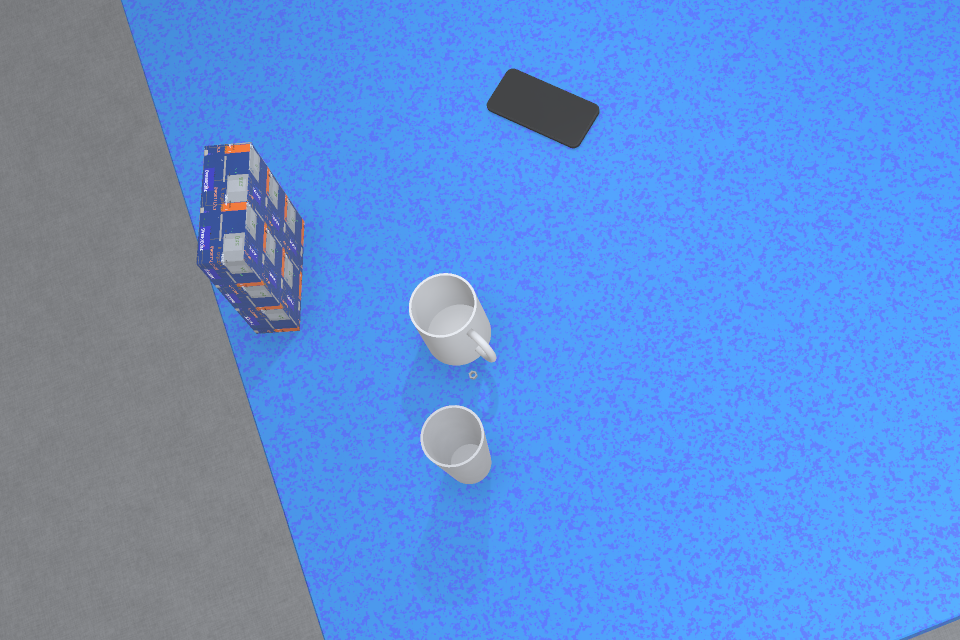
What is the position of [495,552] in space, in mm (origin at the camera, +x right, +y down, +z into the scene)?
(19, 280, 1979)

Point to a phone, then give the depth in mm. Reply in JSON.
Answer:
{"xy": [543, 108], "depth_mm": 2179}

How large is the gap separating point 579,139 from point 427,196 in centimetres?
21.4

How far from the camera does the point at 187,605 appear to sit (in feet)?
9.811

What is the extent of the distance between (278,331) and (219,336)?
1071 mm

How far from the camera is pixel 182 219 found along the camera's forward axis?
10.790ft

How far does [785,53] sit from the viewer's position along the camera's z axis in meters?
2.153

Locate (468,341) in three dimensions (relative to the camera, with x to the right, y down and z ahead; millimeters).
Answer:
(-14, 26, 2019)

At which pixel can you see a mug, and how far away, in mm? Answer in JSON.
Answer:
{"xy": [448, 314], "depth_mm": 2100}

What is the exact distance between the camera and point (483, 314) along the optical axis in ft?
6.680

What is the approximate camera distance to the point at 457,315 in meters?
2.097

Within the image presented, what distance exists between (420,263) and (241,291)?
0.253 meters

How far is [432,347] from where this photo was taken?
2.035 metres

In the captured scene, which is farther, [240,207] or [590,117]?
[590,117]

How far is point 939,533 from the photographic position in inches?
74.46

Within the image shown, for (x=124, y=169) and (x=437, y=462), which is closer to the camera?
(x=437, y=462)

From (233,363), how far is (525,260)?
117.8 cm

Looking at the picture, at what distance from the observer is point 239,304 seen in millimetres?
2049

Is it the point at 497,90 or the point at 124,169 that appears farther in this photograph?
the point at 124,169
